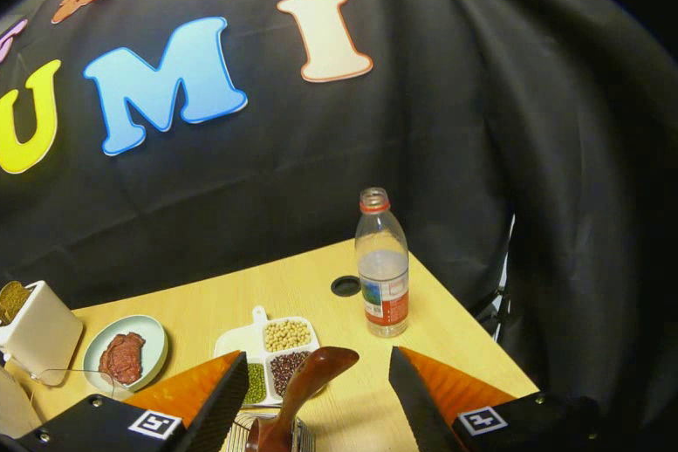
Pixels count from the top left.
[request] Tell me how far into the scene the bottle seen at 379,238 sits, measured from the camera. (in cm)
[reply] 27.3 cm
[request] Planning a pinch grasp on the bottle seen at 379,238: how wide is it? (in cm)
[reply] 5.2 cm
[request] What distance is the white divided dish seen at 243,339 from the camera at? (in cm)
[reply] 38.4 cm
